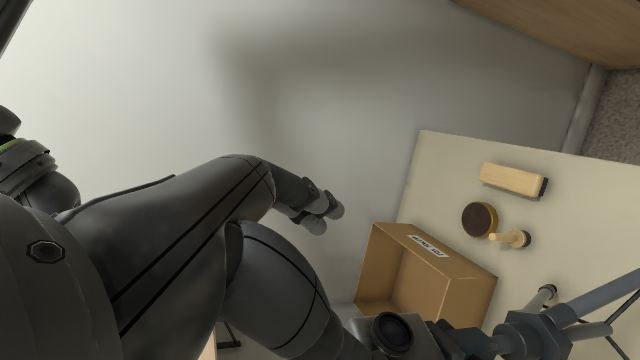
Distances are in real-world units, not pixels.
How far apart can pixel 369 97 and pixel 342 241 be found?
0.438 meters

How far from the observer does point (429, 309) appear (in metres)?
0.828

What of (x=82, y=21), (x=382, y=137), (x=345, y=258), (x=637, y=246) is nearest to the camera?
(x=637, y=246)

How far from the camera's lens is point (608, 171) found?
51.0cm

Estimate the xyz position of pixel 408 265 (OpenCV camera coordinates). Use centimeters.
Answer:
(26.3, 25.4, 92.1)

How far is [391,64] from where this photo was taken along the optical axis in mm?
867

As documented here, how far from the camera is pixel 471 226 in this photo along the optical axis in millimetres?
716

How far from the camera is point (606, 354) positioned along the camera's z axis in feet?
1.603

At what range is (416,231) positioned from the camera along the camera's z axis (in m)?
0.868

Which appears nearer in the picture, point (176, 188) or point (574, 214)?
point (176, 188)

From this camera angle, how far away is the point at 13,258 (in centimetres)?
3.7

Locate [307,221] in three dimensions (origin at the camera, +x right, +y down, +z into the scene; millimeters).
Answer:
(-7, 24, 180)

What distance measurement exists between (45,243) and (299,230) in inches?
34.21

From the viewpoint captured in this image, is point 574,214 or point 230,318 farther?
point 574,214

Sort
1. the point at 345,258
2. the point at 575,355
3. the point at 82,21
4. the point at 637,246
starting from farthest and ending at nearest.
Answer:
1. the point at 345,258
2. the point at 82,21
3. the point at 575,355
4. the point at 637,246

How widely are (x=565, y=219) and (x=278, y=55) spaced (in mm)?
688

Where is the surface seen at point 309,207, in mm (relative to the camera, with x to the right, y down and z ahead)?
(-5, 14, 156)

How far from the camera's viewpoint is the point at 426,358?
225mm

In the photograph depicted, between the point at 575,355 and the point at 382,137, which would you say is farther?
the point at 382,137

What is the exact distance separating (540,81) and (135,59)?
1.247 m

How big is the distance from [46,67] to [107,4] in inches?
6.73

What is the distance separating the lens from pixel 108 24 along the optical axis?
621 millimetres

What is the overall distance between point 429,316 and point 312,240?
377mm
